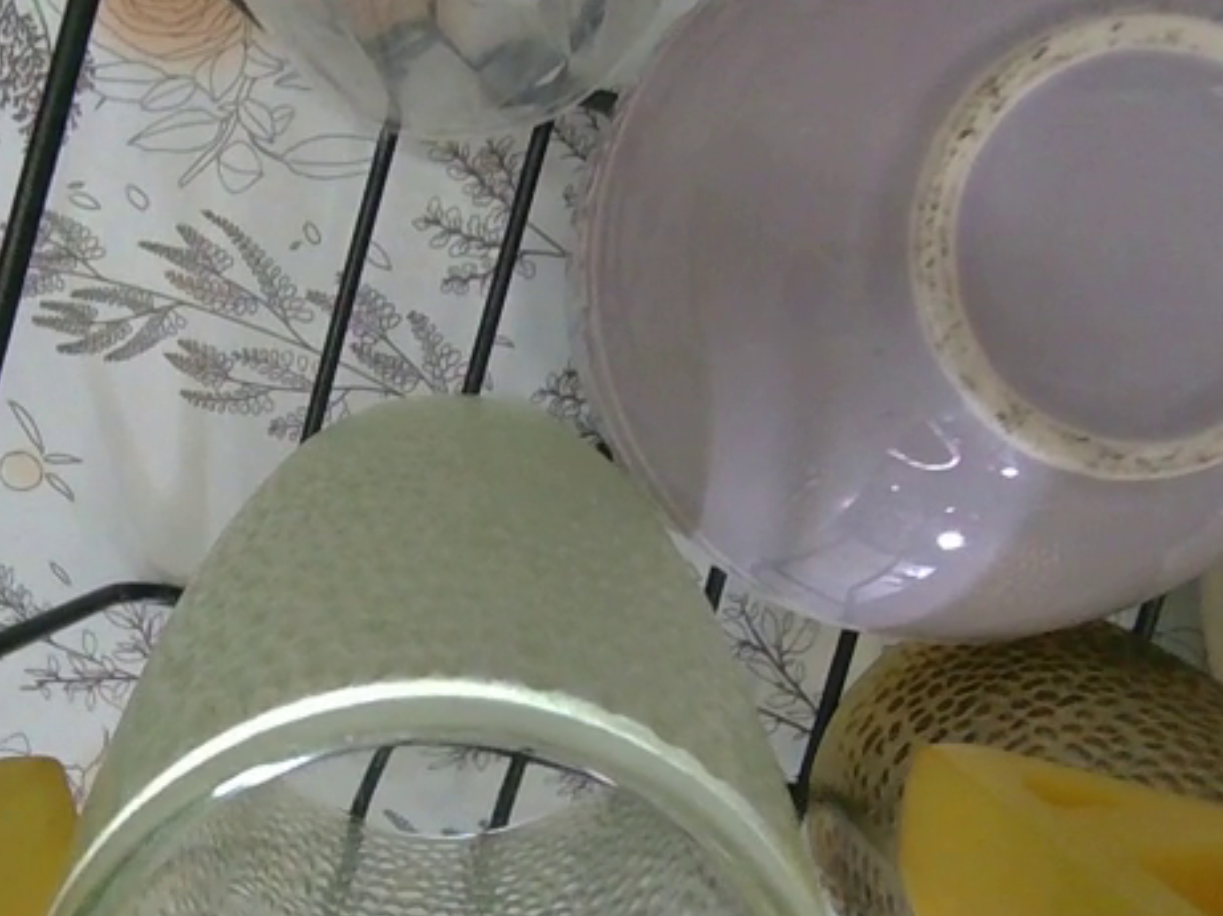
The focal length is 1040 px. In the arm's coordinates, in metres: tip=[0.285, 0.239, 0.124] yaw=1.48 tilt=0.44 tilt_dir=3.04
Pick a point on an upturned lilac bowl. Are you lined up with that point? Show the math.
Upturned lilac bowl: at (948, 301)
Spot straight below the gripper: (480, 586)
Error right in the image ~ 0.051 m
Error up in the image ~ 0.046 m
Image right, in the arm's axes = (cos(yaw), sin(yaw)) = (cos(1.48), sin(1.48)) = (0.091, 0.996)
Image up, in the arm's axes = (-sin(yaw), cos(yaw)) = (-0.996, 0.091)
Move = error right * image right + error up * image up = 0.051 * (0.091, 0.996) + 0.046 * (-0.996, 0.091) = (-0.041, 0.055) m
Goal = tip + move = (0.285, 0.239) + (-0.041, 0.055) = (0.244, 0.294) m
Length of the move = sqrt((-0.041)**2 + 0.055**2) = 0.069 m
Lined up (within 0.02 m)? 0.069 >= 0.02, so no
